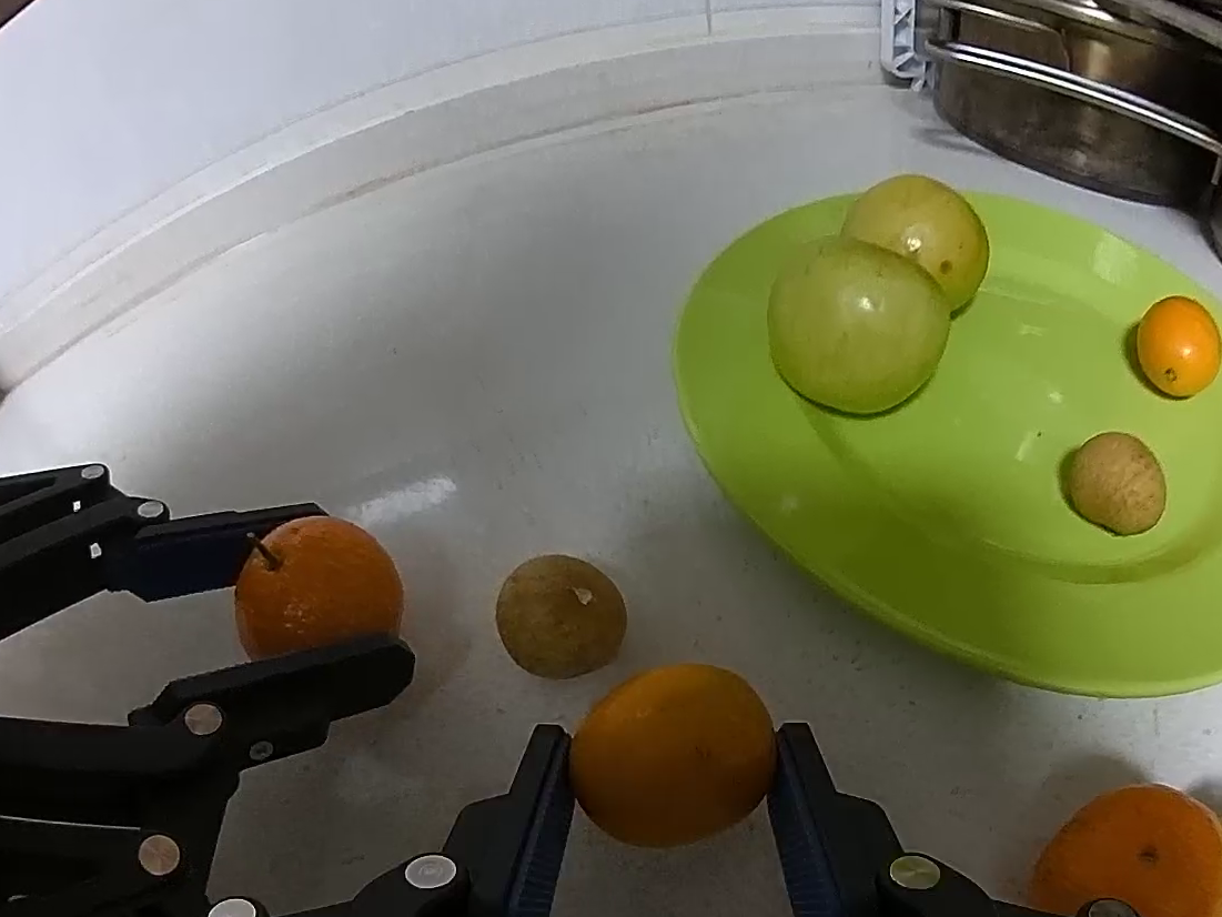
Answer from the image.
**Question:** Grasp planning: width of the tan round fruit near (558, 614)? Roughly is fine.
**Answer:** ~29 mm

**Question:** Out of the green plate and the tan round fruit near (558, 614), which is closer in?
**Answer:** The tan round fruit

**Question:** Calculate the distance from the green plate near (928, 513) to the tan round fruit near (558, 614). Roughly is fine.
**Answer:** ~95 mm

